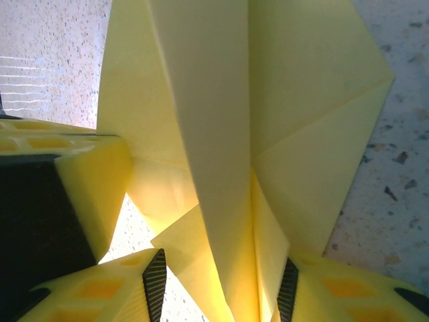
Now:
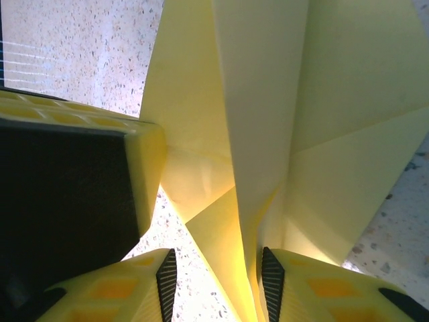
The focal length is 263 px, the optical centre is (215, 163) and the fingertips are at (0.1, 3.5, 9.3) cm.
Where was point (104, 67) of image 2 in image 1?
[79, 74]
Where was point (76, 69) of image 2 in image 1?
[56, 78]
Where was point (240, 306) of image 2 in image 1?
[216, 320]
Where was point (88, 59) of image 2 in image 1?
[64, 68]
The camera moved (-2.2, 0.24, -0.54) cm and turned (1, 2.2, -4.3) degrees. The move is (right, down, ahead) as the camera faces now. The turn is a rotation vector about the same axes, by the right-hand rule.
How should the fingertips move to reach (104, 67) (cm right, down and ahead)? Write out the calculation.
Match in image 1: (79, 74)
Lens distortion: small
Without the rotation = (79, 74) rotated by (-1, -2.2, 4.3) degrees = (74, 67)
Disparity in x = 74 - 104 = -30 px
Pixels from centre = 74 - 215 = -141 px
Depth = (focal length * move right - pixels from centre * move ahead) / disparity = (263 * (-2.2) - (-141) * (-0.54)) / (-30) = (-578.6 - 76.14) / (-30) = -654.74 / (-30) = 21.8 cm
Right of the camera ≈ -9.3 cm
Down from the camera ≈ -8.1 cm
From the fingertips = (right, down, depth) - fingertips = (-9.3, -8.1, 21.8) - (0.1, 3.5, 9.3) = (-9.4, -11.6, 12.5) cm
Would closing now pinch that exact spot? no
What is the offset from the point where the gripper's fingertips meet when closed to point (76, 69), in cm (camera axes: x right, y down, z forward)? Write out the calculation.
Match in image 1: (56, 78)
Lens distortion: small
Without the rotation = (56, 78) rotated by (-1, -2.2, 4.3) degrees = (50, 69)
Disparity in x = 50 - 76 = -26 px
Pixels from centre = 50 - 215 = -165 px
Depth = (focal length * move right - pixels from centre * move ahead) / disparity = (263 * (-2.2) - (-165) * (-0.54)) / (-26) = (-578.6 - 89.1) / (-26) = -667.7 / (-26) = 25.7 cm
Right of the camera ≈ -13.8 cm
Down from the camera ≈ -9.3 cm
From the fingertips = (right, down, depth) - fingertips = (-13.8, -9.3, 25.7) - (0.1, 3.5, 9.3) = (-13.9, -12.8, 16.4) cm
Would closing now pinch that exact spot? no
